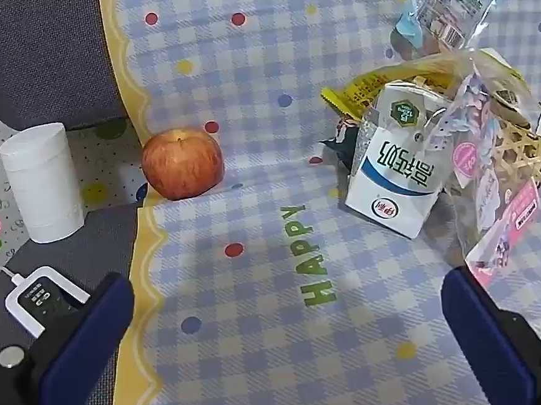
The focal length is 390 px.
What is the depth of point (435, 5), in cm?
38.5
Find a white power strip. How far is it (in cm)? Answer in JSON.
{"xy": [38, 299], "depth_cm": 25.6}
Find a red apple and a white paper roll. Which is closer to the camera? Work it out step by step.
Red apple: at (182, 165), depth ~ 36.0 cm
White paper roll: at (42, 184), depth ~ 31.5 cm
Compare the depths: 31.5 < 36.0
Closer to the camera: white paper roll
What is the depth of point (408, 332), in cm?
22.7
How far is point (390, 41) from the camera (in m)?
0.40
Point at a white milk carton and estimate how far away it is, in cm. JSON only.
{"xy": [397, 174], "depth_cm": 28.7}
